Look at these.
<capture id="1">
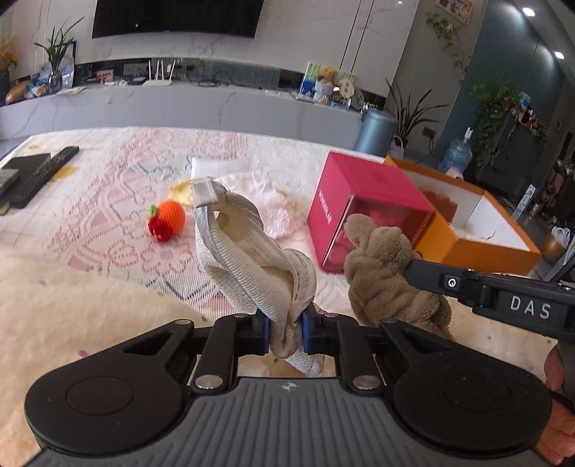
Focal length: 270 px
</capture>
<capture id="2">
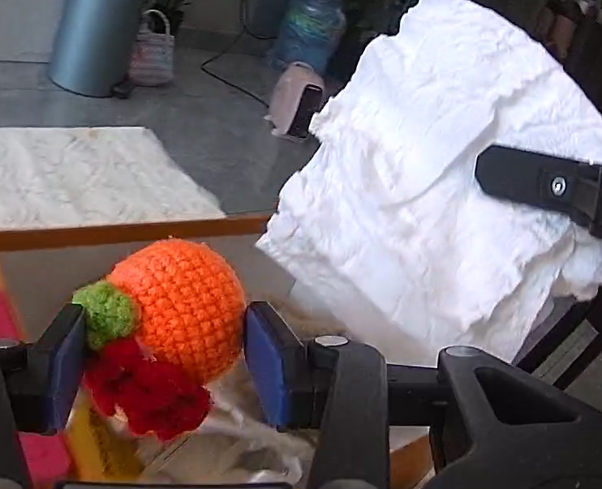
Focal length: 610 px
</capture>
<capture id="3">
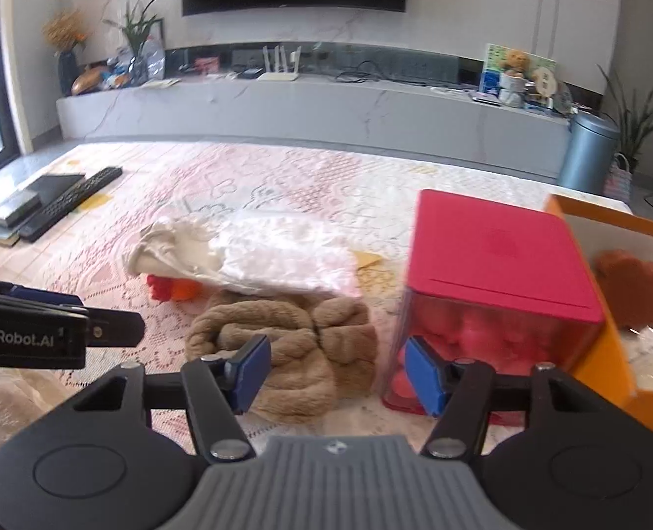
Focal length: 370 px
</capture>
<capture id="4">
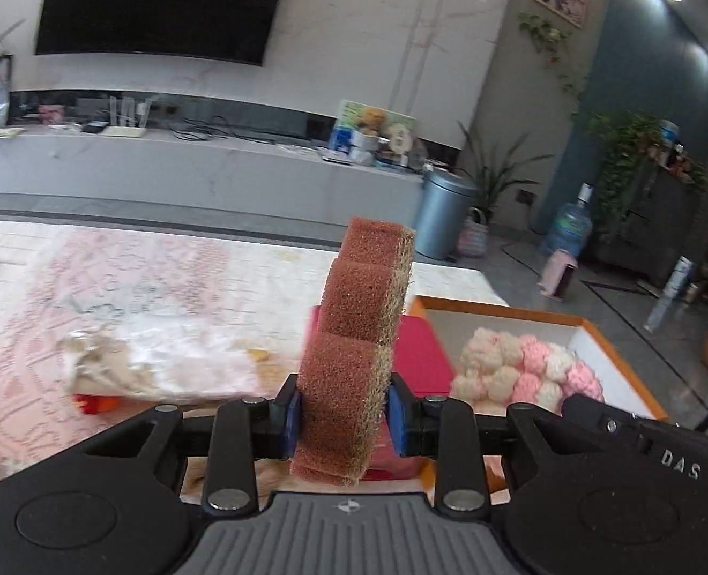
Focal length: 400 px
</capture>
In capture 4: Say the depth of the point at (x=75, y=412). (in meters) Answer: 0.31 meters.
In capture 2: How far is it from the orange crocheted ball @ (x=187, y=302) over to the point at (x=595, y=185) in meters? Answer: Roughly 0.12 meters.
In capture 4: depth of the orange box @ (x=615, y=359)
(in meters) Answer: Depth: 0.45 meters.
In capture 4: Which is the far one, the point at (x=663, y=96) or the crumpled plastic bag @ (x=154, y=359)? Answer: It's the point at (x=663, y=96).
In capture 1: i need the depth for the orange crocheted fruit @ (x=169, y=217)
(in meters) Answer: 0.31 meters or so.
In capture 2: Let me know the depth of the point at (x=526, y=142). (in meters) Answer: Approximately 0.19 meters.
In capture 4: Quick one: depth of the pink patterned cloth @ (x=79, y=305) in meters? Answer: 0.43 meters or so.
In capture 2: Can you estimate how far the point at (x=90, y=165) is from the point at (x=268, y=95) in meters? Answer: That's roughly 1.74 meters.
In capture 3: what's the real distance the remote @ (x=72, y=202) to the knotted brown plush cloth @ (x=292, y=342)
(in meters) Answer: 0.46 meters
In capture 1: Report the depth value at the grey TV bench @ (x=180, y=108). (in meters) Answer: Roughly 1.50 meters from the viewpoint.
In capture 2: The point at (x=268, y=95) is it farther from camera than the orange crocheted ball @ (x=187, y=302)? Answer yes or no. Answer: Yes
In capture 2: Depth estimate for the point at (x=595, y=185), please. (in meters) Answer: 0.16 meters, roughly.
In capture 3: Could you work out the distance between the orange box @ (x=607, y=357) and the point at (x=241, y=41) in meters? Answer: Approximately 2.13 meters.
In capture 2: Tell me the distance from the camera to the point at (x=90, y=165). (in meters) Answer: I'd estimate 0.62 meters.
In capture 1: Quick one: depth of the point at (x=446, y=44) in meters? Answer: It's roughly 1.57 meters from the lens.
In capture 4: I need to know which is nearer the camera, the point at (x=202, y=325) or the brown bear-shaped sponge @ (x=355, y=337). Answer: That would be the brown bear-shaped sponge @ (x=355, y=337).
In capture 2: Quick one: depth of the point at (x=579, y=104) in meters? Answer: Looks like 0.19 meters.
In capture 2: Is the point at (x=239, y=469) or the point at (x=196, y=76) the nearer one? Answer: I'd say the point at (x=239, y=469).
